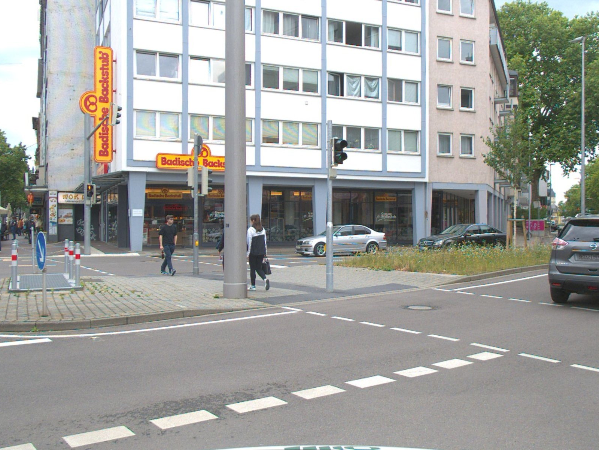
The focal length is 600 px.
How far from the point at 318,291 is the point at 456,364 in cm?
692

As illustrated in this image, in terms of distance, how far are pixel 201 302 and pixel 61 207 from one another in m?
34.0

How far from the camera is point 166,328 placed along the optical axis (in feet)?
29.8

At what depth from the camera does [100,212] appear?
43.8 m

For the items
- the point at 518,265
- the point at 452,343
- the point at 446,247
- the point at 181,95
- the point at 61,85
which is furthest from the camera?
the point at 61,85

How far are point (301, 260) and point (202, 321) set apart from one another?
14.9 meters

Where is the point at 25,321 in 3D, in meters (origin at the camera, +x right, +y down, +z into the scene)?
(-4.05, 1.35, 8.94)

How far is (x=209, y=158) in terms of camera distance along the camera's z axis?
101 feet

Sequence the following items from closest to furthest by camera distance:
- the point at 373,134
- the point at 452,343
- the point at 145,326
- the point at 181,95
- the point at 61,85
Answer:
the point at 452,343 < the point at 145,326 < the point at 181,95 < the point at 373,134 < the point at 61,85

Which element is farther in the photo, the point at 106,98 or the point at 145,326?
the point at 106,98

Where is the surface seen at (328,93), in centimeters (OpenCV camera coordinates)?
(162, -700, 3384)

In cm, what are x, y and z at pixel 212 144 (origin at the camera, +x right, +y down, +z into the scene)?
(-445, -395, 3107)

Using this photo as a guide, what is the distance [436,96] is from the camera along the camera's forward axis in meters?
37.0

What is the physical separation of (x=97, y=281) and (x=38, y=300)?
13.9 ft

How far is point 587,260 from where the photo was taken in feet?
34.9

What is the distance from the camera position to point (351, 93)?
3447 centimetres

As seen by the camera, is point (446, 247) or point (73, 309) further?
point (446, 247)

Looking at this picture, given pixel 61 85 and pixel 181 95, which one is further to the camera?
pixel 61 85

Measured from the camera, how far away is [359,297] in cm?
1261

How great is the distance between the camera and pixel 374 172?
114 ft

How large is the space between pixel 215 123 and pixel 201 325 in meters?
23.1

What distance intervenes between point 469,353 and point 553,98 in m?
73.8

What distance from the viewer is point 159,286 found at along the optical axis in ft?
47.9
